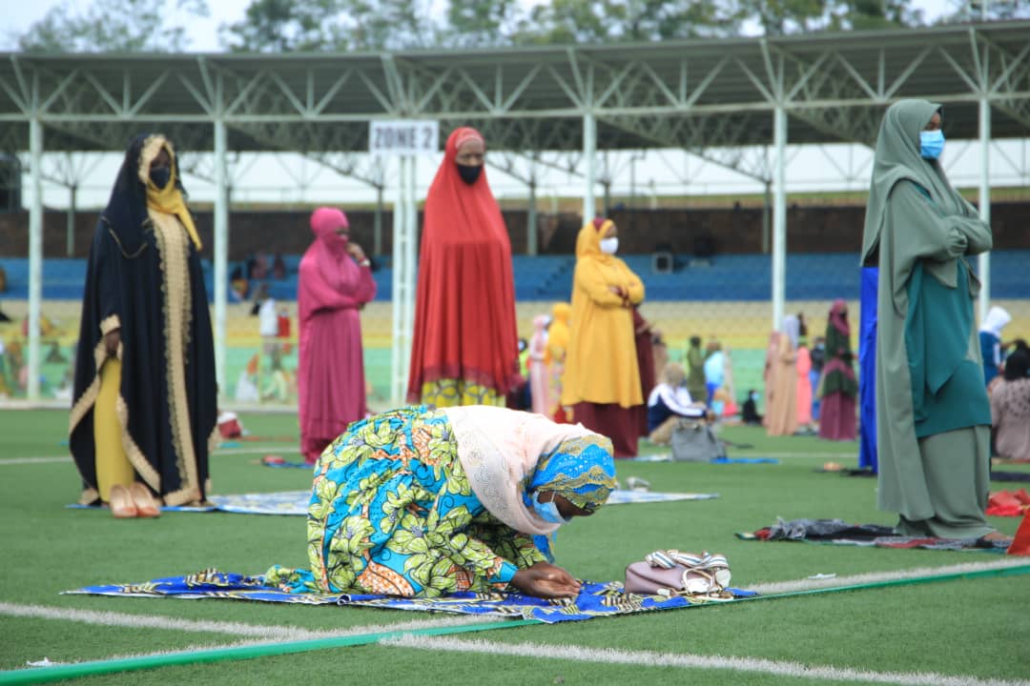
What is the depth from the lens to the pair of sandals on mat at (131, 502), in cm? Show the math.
Edge pixels: (108, 504), (160, 504)
Actual size across the view ≈ 28.5 cm
Apparent size = 160 - 108 = 52 px
Focal length ≈ 1480 px
Depth = focal length · actual size / apparent size = 1480 · 28.5 / 52 = 811.2 cm
